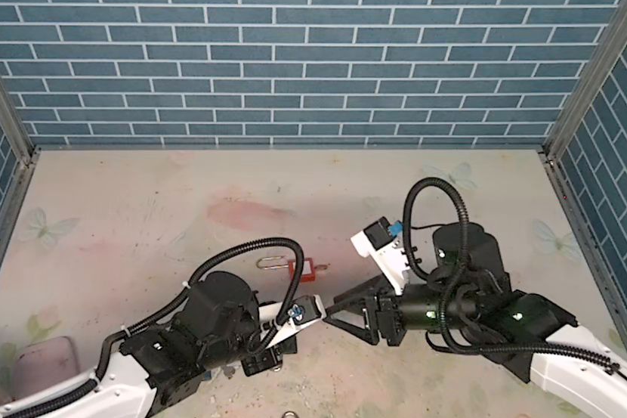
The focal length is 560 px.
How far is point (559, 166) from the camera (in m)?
1.275
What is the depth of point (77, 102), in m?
1.179
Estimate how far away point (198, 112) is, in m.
1.197
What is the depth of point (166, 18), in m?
1.028
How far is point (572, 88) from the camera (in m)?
1.156
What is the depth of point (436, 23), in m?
1.034
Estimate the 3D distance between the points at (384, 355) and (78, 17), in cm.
81.2
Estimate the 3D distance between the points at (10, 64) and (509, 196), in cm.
105.6
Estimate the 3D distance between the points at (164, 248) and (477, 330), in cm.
64.1
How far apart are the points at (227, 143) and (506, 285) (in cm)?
77.6
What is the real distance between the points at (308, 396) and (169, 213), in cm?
45.5
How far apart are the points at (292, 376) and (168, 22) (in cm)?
66.8
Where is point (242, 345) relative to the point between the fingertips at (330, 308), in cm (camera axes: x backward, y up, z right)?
5.1, -3.6, -11.5
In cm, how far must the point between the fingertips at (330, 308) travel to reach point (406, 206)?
18.2
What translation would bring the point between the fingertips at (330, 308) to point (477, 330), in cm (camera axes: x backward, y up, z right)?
15.1, 0.6, 14.0
